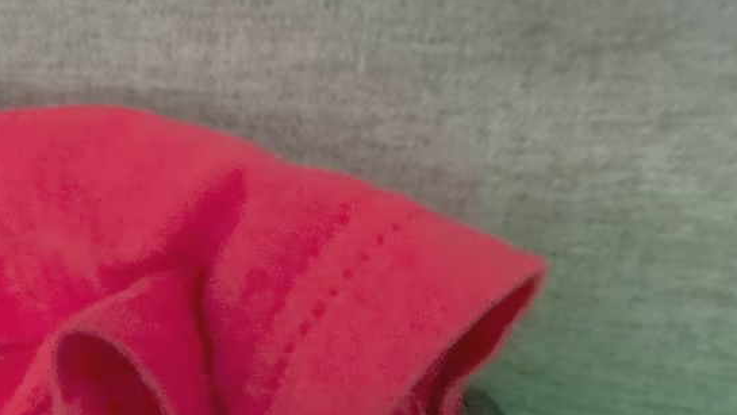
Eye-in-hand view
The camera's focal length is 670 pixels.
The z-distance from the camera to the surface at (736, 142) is 0.08 m.
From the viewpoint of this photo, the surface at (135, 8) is 0.10 m away.
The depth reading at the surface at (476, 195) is 0.09 m.
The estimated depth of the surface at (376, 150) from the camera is 0.09 m.
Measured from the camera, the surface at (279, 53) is 0.09 m away.
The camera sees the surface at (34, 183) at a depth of 0.09 m.
